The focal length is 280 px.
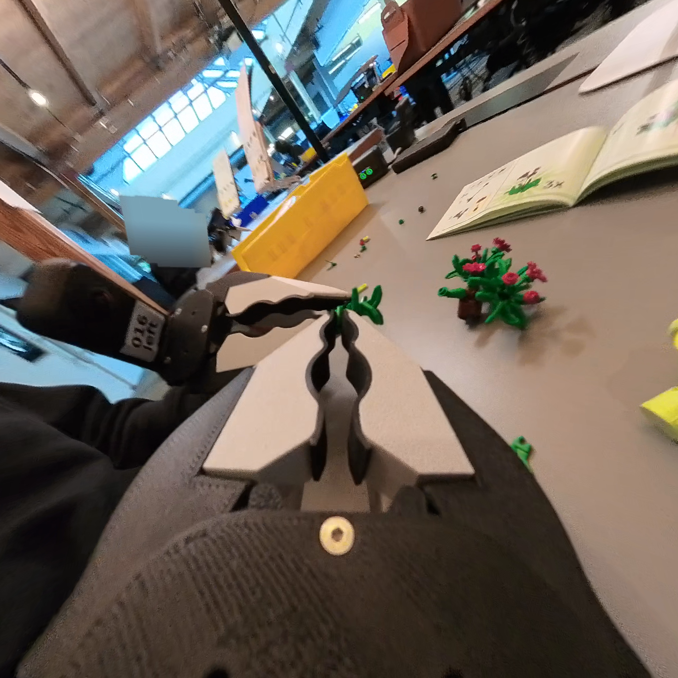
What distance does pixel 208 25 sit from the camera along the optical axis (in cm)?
470.2

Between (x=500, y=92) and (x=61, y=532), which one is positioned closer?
(x=61, y=532)

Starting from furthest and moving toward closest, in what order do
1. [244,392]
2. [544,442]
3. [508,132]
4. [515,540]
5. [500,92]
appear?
[500,92]
[508,132]
[544,442]
[244,392]
[515,540]

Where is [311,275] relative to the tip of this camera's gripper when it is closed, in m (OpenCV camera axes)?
(-0.049, -0.100, 0.363)

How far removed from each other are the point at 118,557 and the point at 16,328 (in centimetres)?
530.2

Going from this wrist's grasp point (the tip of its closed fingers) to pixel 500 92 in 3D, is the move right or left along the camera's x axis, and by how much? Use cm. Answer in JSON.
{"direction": "right", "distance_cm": 30.6}

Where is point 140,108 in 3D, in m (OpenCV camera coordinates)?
(-3.292, -3.813, 4.715)

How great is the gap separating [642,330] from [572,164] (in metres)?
0.182

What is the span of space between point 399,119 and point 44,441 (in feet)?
2.766

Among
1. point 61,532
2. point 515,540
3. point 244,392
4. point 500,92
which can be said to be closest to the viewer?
point 515,540

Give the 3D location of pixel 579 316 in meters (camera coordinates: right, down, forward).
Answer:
(0.135, -0.013, 0.160)

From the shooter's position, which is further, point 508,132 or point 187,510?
point 508,132

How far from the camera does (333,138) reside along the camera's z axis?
9.336 ft

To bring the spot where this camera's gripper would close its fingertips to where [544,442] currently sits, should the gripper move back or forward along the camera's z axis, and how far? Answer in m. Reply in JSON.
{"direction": "back", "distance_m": 0.022}

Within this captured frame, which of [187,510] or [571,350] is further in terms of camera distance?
[571,350]

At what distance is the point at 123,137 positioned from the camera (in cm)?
478.3

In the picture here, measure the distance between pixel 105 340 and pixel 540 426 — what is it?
9.83 inches

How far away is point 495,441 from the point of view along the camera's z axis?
0.233 ft

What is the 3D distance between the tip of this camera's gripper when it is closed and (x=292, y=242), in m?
0.432

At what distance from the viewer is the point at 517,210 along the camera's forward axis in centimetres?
24.4

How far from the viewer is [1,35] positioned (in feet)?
9.353

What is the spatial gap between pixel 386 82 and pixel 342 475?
2.572m

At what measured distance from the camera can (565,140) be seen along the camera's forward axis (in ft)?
0.851

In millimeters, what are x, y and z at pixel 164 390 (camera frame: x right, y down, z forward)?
(-2171, 634, 3536)

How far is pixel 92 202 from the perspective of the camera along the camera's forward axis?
4804mm

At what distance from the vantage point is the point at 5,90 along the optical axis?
3295 mm

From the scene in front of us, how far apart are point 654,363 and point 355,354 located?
134 millimetres
